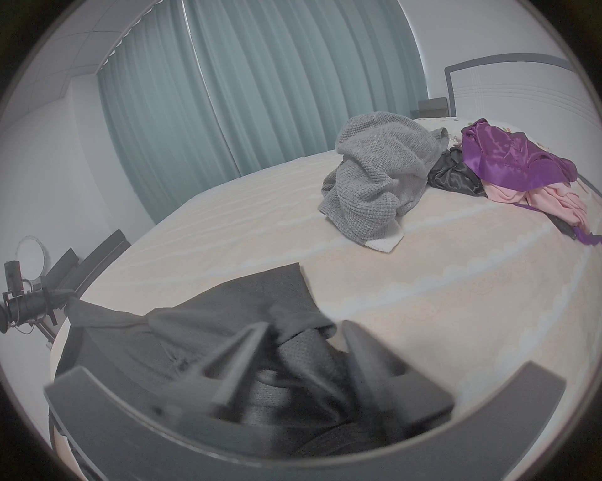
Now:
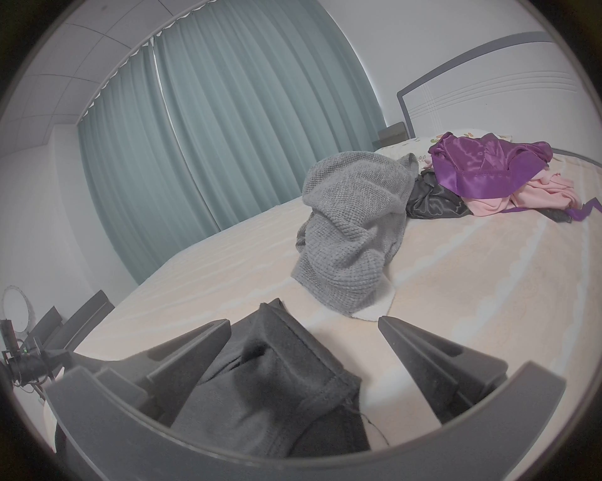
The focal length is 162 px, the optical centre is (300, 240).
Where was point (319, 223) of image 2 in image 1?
[350, 166]
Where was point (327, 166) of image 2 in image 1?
[363, 121]
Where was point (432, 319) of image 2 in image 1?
[430, 259]
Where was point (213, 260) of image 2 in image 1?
[237, 199]
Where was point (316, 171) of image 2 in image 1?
[352, 124]
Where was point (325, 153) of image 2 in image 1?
[362, 112]
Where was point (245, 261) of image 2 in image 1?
[271, 200]
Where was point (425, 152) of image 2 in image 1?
[458, 131]
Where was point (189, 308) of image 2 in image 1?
[215, 235]
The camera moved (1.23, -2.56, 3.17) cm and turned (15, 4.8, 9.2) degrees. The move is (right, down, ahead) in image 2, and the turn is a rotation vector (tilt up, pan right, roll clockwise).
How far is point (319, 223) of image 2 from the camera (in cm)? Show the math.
Same point in image 1: (350, 166)
Lens distortion: too large to triangulate
Estimated depth ≈ 16.0 cm
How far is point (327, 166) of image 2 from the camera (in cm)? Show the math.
Same point in image 1: (363, 121)
Lens distortion: too large to triangulate
Estimated depth ≈ 21.2 cm
